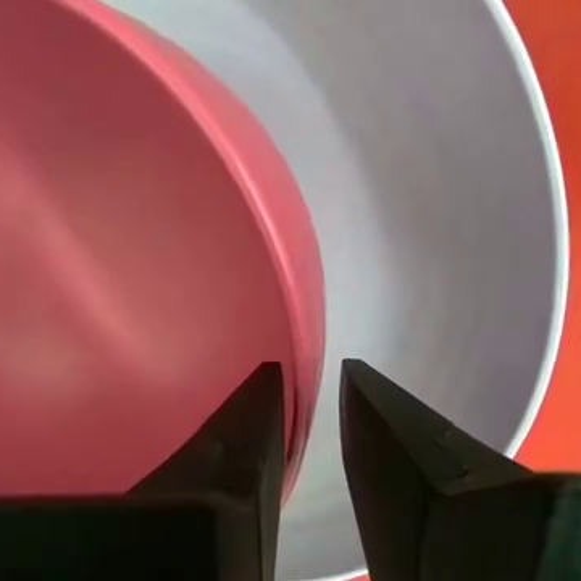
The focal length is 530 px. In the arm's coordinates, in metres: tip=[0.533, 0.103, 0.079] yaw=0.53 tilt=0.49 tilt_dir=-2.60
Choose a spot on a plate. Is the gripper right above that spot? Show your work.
Plate: pixel (441, 210)
Going straight down, the gripper lands at: (390, 291)
Offset right in the picture ≈ 0.014 m
Offset up in the picture ≈ 0.028 m
Picture right, in the arm's axes = (cos(yaw), sin(yaw)) = (cos(0.53), sin(0.53)) = (0.863, 0.506)
Picture up, in the arm's axes = (-sin(yaw), cos(yaw)) = (-0.506, 0.863)
Move = offset right × picture right + offset up × picture up = 0.014 × (0.863, 0.506) + 0.028 × (-0.506, 0.863) = (-0.002, 0.031) m
New position = tip + move = (0.533, 0.103) + (-0.002, 0.031) = (0.531, 0.134) m
Length of the move = √((-0.002)² + 0.031²) = 0.031 m
Lined up (within 0.02 m)? 0.031 ≥ 0.02, so no
